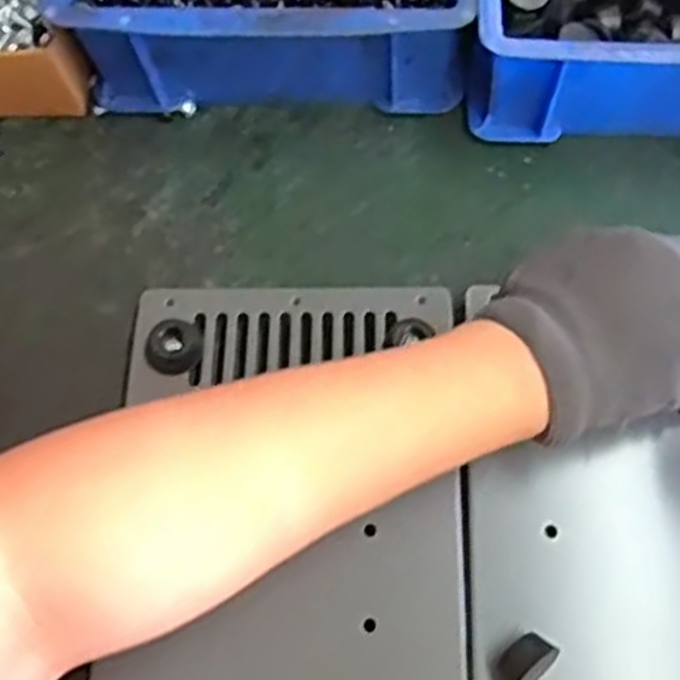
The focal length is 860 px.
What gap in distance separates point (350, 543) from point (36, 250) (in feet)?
0.71

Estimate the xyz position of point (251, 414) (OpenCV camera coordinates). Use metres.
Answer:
(-0.031, 0.025, 0.315)

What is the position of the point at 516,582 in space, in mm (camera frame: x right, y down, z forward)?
(74, 100, 370)

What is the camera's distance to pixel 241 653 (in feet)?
1.22

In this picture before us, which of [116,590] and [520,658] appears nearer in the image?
[116,590]

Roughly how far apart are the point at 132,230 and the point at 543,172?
217mm

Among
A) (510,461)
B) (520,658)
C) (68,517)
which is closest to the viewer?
(68,517)

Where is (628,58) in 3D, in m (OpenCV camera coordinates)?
(0.132, -0.129, 0.374)

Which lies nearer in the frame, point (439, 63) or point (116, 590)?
point (116, 590)

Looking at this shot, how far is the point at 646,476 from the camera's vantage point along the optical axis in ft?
1.27

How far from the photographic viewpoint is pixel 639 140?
0.45m

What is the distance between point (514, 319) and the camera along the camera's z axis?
13.49 inches

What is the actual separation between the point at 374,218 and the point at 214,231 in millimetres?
83

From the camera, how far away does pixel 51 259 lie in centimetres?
44.8

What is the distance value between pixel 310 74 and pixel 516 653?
29.0 centimetres

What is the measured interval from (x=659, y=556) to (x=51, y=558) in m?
0.24

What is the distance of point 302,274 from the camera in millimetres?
438

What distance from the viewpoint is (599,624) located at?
0.36 meters

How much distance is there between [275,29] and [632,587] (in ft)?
0.96

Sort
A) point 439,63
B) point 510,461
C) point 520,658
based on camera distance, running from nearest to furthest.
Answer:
point 520,658 → point 510,461 → point 439,63

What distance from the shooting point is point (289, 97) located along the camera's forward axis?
468 mm

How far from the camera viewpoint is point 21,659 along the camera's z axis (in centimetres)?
28.2
